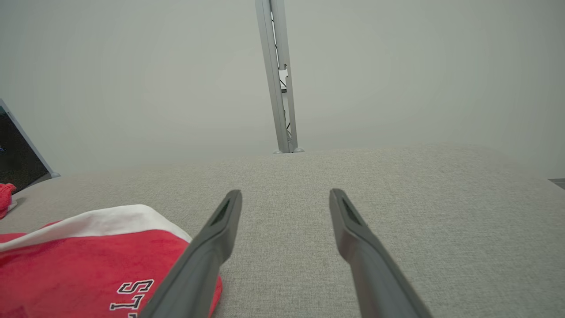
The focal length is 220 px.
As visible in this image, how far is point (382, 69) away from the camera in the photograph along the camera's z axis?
593mm

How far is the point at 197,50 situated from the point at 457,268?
2.370 feet

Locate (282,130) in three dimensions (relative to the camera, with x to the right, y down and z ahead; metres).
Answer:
(0.000, -0.155, 0.718)

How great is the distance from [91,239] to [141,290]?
0.076m

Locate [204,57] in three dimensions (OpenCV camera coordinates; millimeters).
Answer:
(-222, -342, 615)

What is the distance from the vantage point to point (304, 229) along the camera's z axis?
0.241m

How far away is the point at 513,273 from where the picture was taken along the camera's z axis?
0.570ft

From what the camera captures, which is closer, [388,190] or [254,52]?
[388,190]

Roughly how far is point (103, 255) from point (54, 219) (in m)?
0.250

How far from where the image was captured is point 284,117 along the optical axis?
2.281 ft

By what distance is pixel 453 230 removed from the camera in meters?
0.219

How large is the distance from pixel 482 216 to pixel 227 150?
0.691 metres

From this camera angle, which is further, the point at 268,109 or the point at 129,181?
the point at 268,109

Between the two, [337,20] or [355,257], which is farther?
[337,20]

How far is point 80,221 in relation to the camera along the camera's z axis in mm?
186

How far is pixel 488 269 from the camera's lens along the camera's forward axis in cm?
18.0

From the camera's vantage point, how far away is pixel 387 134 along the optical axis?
2.258ft
